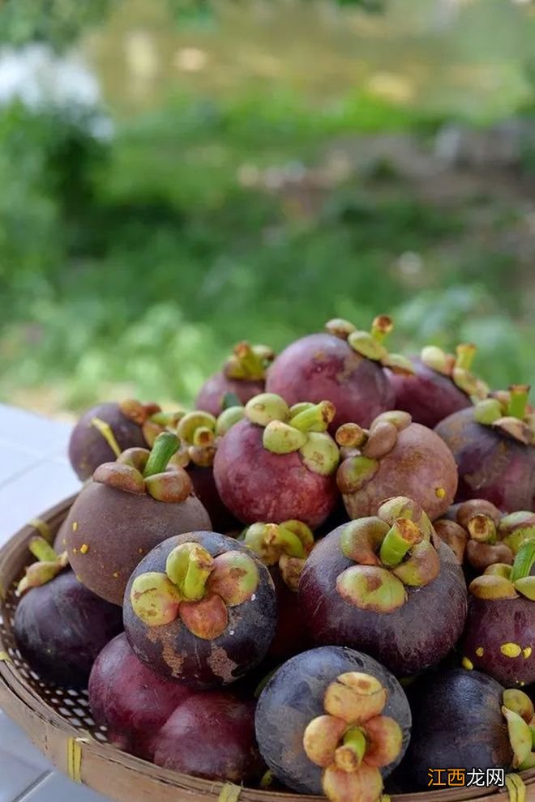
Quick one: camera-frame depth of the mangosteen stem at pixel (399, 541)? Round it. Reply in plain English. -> The mangosteen stem at pixel (399, 541) sits about 55cm away.
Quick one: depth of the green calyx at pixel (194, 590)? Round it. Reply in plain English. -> The green calyx at pixel (194, 590) sits about 55cm away.
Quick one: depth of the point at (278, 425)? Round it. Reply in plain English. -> The point at (278, 425) sits about 61cm away.
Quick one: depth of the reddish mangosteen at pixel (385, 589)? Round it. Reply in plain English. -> The reddish mangosteen at pixel (385, 589) sits about 55cm away.
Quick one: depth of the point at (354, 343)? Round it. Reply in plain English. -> The point at (354, 343) sits about 67cm away.
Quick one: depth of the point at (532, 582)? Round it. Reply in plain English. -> The point at (532, 582) sits about 57cm away.
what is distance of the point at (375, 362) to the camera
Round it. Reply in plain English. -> That's 68cm.
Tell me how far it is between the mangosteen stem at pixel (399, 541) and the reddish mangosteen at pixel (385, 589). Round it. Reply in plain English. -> roughly 2cm
